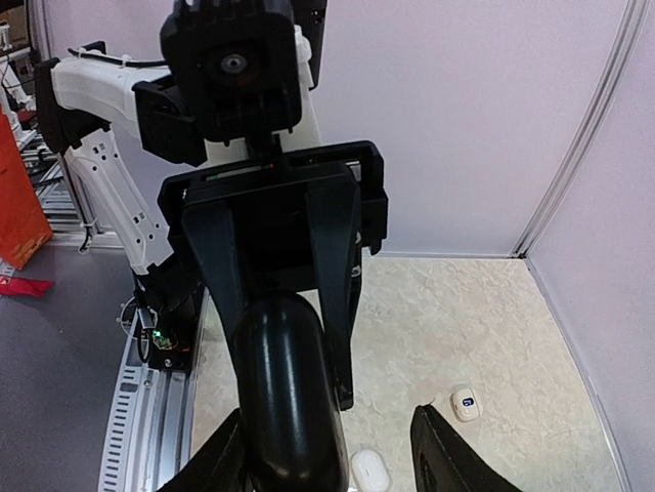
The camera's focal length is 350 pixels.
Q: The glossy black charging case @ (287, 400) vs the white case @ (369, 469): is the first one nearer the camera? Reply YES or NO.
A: YES
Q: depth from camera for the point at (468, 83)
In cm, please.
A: roughly 51.6 cm
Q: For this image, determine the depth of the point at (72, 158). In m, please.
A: roughly 0.334 m
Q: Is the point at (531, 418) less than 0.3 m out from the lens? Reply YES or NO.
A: NO
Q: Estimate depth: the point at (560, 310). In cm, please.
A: roughly 65.6 cm
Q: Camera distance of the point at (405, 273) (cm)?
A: roughly 68.6 cm
